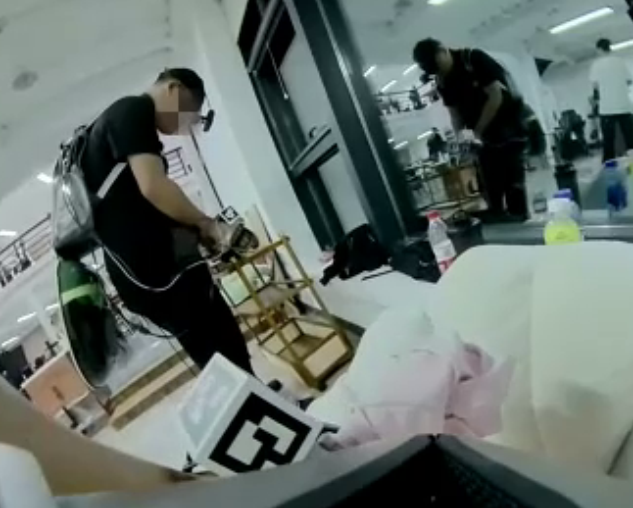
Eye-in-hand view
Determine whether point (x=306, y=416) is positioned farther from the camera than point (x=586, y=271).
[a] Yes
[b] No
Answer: b
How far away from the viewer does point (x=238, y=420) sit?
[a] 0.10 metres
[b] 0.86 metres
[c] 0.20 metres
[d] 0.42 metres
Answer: c
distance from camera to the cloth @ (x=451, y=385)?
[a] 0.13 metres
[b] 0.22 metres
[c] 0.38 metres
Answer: b
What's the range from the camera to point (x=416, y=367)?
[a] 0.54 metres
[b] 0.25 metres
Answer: b
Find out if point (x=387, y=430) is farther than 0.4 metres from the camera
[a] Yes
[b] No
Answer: b
